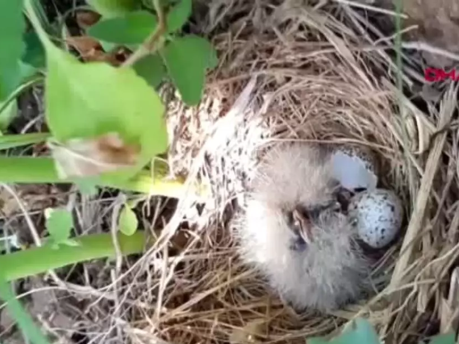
Measured from the camera, the heart-shaped green leaf located at (x=103, y=106) is 38 centimeters away.
Looking through the camera, the spot at pixel (x=375, y=245) is about 52 centimeters away.
The spot at pixel (x=117, y=317) is at a depth of 52 centimeters.
In the real scene, the heart-shaped green leaf located at (x=103, y=106) and the spot at pixel (x=455, y=233) are separated by 15 centimeters, point to point.
